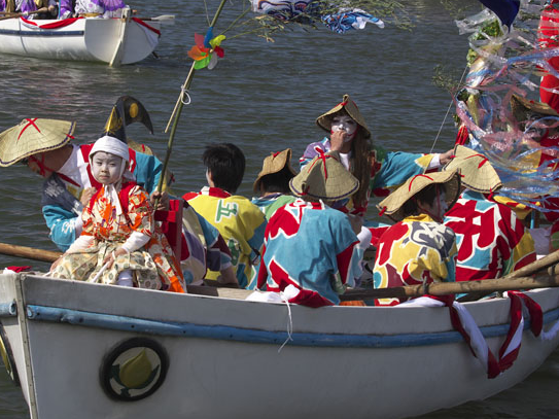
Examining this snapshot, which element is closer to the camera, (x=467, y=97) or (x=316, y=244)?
(x=316, y=244)

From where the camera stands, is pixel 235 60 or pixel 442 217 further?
pixel 235 60

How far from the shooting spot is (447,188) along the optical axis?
1245 cm

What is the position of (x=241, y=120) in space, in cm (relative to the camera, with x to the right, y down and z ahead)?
(-51, -119, 2972)

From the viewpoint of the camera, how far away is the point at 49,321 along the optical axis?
34.5 ft

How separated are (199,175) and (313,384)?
11.8 metres

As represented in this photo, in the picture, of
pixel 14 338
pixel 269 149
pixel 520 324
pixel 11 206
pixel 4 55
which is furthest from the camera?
pixel 4 55

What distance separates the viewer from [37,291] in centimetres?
1040

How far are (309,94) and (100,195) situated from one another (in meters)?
23.1

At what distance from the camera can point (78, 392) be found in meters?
10.9

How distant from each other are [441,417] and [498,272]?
3.85 ft

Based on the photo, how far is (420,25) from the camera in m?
54.7

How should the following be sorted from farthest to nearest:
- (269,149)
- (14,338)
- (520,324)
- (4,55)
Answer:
(4,55) > (269,149) > (520,324) > (14,338)

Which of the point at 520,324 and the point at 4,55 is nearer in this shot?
the point at 520,324

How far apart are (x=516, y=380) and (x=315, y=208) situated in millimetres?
4038

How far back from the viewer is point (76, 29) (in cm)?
3684

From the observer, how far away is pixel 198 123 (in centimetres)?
2936

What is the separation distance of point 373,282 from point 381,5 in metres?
4.04

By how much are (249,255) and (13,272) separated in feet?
9.32

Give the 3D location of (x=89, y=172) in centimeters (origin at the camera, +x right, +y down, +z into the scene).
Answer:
(-108, -21, 1255)

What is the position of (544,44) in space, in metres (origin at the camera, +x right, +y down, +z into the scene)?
(1.80, -1.12, 15.03)

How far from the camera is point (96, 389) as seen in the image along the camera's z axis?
1097 centimetres

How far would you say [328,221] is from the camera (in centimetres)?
1110
